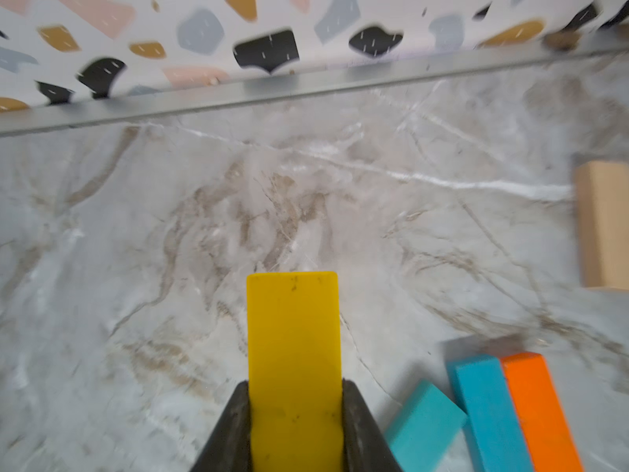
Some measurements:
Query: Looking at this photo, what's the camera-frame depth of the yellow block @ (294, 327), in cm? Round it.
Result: 8cm
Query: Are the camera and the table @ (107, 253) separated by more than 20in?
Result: no
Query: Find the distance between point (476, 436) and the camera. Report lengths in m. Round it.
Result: 0.17m
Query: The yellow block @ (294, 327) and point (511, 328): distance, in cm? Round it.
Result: 20cm
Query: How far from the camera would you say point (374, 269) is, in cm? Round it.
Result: 21cm
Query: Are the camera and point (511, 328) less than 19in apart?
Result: yes
